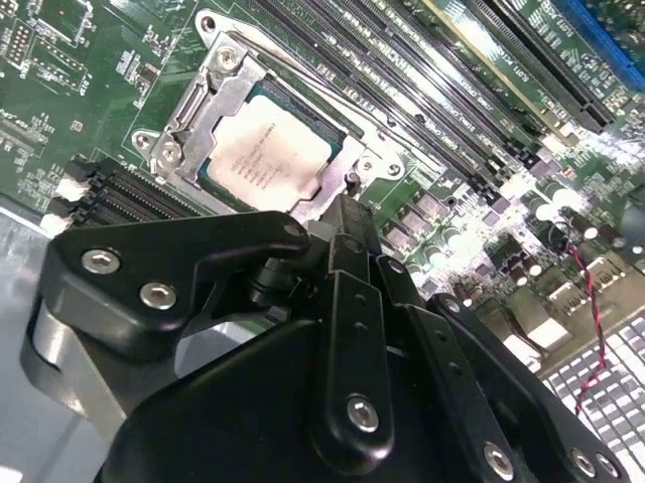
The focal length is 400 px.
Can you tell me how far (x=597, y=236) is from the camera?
7.51 inches

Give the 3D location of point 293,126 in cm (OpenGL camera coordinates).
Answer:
(-1.1, 4.6, -16.0)

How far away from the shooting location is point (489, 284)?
21.0 centimetres

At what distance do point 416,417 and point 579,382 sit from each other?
0.148 m

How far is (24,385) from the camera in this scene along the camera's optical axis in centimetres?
13.7

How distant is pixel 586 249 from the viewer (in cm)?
19.1

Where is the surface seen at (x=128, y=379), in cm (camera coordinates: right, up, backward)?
(-3.2, -2.3, -6.5)

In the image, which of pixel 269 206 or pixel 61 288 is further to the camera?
pixel 269 206

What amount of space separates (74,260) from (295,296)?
0.059m

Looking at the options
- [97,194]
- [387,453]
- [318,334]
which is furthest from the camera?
[97,194]

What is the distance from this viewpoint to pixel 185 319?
0.070 metres

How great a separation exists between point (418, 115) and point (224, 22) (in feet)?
0.276

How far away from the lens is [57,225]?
0.174 metres

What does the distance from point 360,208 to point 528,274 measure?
9.8 centimetres

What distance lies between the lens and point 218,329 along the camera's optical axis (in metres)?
0.216

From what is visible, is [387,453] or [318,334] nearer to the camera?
[387,453]

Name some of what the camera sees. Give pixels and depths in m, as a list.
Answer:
- cpu (267, 151): 0.166 m
- socket (217, 85): 0.157 m

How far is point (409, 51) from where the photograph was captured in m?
0.153
